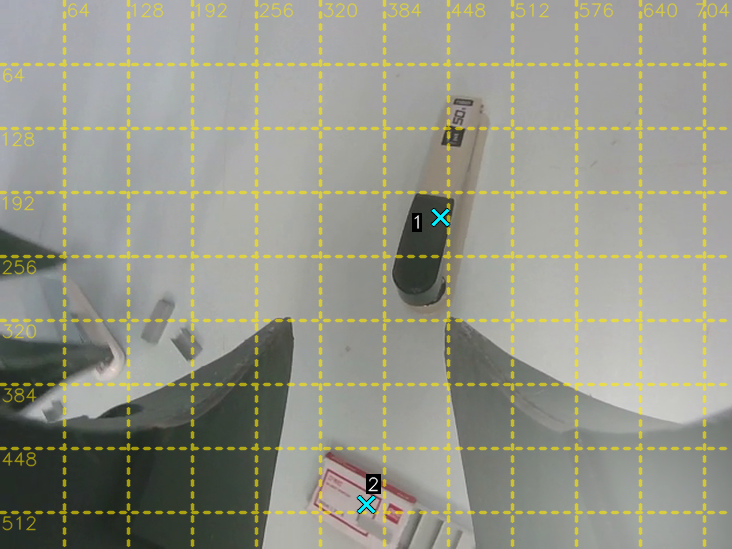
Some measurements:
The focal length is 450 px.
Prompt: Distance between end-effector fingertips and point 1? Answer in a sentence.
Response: The gap is 136 mm.

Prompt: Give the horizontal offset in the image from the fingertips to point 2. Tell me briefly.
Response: Just about 2 mm left.

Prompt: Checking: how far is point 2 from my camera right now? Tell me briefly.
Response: Close to 301 mm.

